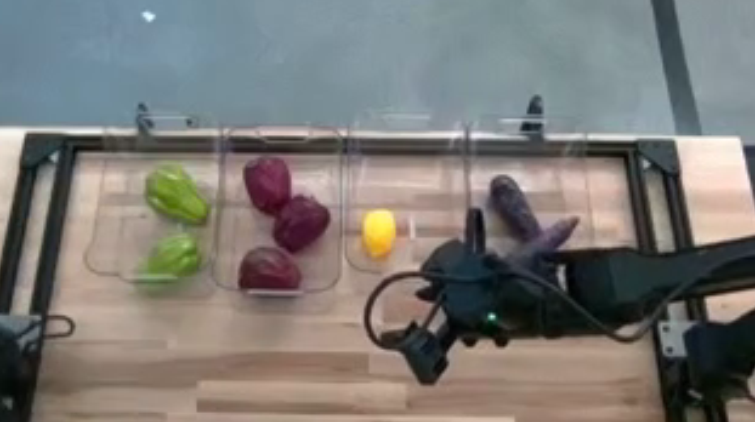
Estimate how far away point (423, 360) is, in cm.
78.5
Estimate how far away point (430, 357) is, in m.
0.791
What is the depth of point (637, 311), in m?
0.703
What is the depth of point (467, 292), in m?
0.717
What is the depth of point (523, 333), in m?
0.767
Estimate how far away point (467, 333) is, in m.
0.817
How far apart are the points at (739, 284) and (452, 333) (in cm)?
27.8
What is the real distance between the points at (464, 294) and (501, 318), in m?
0.040
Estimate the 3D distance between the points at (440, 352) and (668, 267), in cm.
23.5
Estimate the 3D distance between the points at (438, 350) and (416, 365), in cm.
3.0
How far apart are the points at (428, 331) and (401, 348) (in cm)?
3.3
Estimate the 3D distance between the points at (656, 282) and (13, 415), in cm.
58.2
